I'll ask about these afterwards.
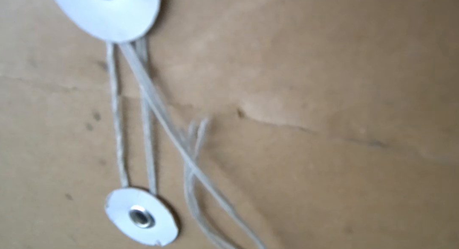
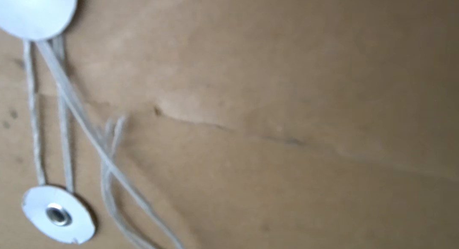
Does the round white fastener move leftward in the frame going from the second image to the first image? No
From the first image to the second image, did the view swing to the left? No
